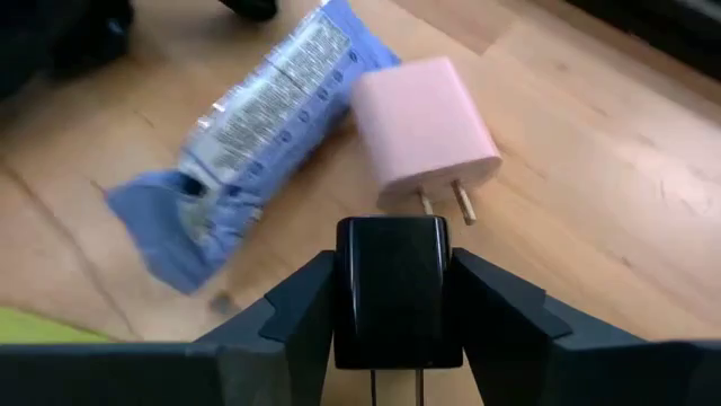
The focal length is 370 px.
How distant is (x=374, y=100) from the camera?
0.120 m

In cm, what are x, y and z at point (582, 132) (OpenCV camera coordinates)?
(9.1, -2.9, 14.9)

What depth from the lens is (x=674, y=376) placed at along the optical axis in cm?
3.8

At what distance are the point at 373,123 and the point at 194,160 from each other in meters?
0.057

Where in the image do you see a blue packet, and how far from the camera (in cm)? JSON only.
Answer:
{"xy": [254, 124], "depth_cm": 11.9}

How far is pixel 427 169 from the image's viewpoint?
110 millimetres

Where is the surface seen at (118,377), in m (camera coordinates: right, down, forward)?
(-0.023, 0.017, 0.035)

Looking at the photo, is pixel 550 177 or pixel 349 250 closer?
pixel 349 250

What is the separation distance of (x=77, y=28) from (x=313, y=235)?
5.20 inches

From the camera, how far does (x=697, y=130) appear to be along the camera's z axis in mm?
150

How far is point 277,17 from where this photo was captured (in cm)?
17.2

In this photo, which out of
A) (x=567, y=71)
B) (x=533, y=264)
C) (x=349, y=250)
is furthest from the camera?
(x=567, y=71)

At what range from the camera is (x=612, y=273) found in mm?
127

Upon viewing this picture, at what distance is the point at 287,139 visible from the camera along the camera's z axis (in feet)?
0.404

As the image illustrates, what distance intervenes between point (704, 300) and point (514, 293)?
101mm

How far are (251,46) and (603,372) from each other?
0.172 metres

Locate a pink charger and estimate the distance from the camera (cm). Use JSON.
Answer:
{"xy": [426, 129], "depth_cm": 11.6}

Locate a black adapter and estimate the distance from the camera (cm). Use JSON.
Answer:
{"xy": [393, 271], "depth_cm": 9.0}

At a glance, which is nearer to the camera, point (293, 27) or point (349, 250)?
point (349, 250)

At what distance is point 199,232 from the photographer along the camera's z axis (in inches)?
4.33
